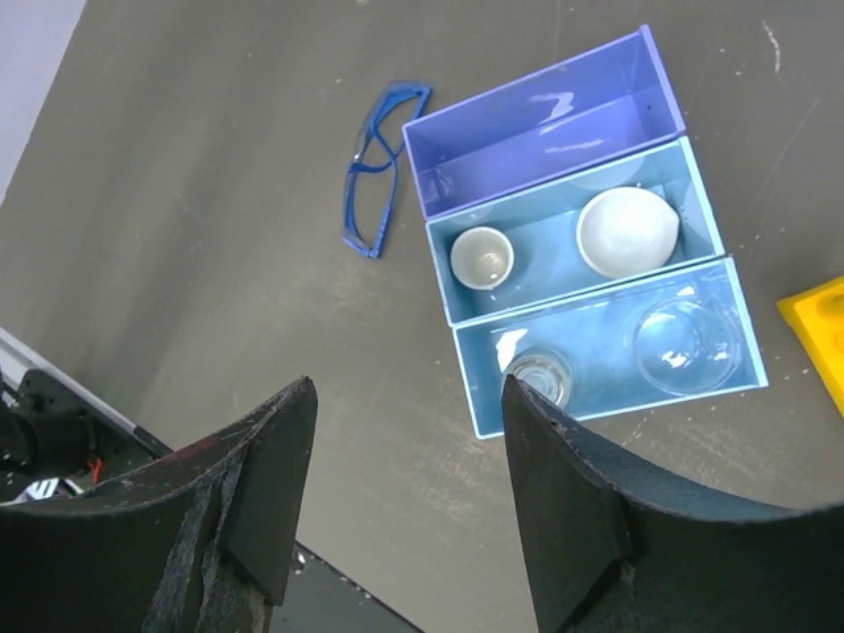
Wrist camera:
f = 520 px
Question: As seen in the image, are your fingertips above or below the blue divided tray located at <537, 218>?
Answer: below

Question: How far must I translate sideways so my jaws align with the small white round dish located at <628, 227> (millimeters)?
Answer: 148mm to the right

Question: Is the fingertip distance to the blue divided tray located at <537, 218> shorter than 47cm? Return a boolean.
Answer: true

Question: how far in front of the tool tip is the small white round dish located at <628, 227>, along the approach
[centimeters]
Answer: 19.9cm

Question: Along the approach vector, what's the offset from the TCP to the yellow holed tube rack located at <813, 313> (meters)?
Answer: 0.133m

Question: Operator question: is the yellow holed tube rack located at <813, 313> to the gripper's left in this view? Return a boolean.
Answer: false

